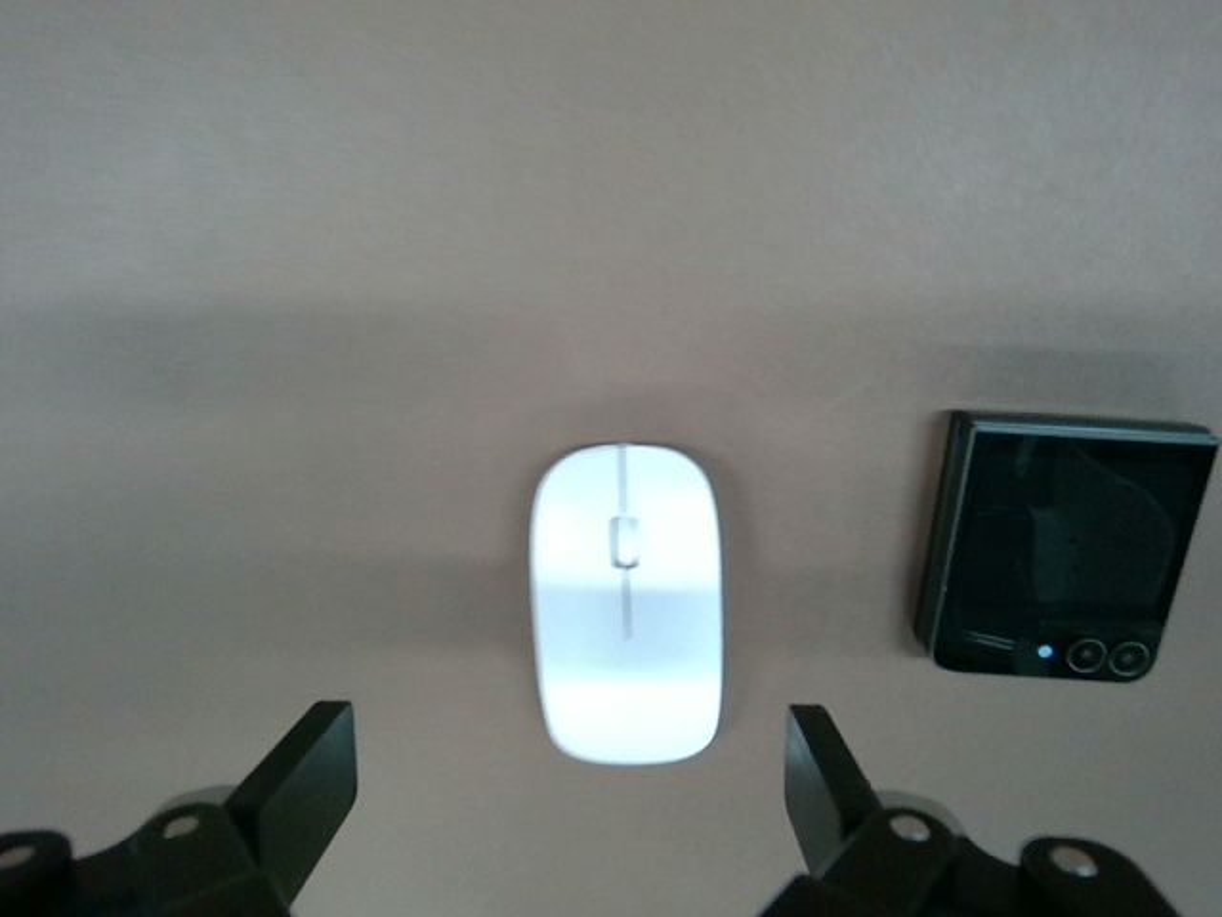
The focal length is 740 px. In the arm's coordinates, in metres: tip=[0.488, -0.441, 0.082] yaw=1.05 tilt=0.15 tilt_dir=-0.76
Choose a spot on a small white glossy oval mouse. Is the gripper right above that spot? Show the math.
Small white glossy oval mouse: pixel (625, 602)
Spot straight below the gripper: (590, 623)
Gap right in the image ≈ 0.011 m
Gap up in the image ≈ 0.007 m
Image right, in the arm's axes = (cos(yaw), sin(yaw)) = (cos(1.05), sin(1.05)) = (0.498, 0.867)
Image up, in the arm's axes = (-sin(yaw), cos(yaw)) = (-0.867, 0.498)
Move = gap right × image right + gap up × image up = 0.011 × (0.498, 0.867) + 0.007 × (-0.867, 0.498) = (-0.001, 0.013) m
Goal = tip + move = (0.488, -0.441) + (-0.001, 0.013) = (0.487, -0.428) m
Length of the move = √((-0.001)² + 0.013²) = 0.013 m
Lined up (within 0.02 m)? 0.013 < 0.02, so yes
